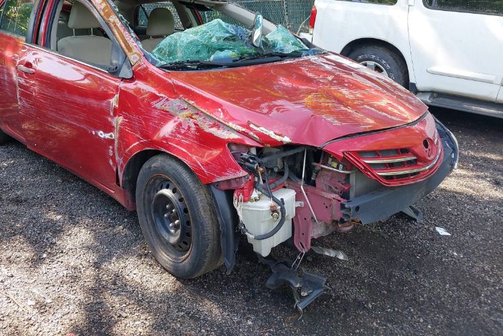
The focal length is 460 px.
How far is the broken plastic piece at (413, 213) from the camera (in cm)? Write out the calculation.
Edge pixels: (404, 209), (422, 220)
Physical size ≈ 16.0 cm
Apparent size = √((422 − 404)² + (220 − 209)²) = 21 px
Distance from the camera = focal length × physical size ÷ apparent size = 460 × 16.0 ÷ 21 = 350.5 cm
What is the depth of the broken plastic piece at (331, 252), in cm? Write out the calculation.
Edge pixels: (310, 247), (347, 257)
Physical size ≈ 24.5 cm
Apparent size = √((347 − 310)² + (257 − 247)²) = 38 px
Distance from the camera = focal length × physical size ÷ apparent size = 460 × 24.5 ÷ 38 = 296.6 cm
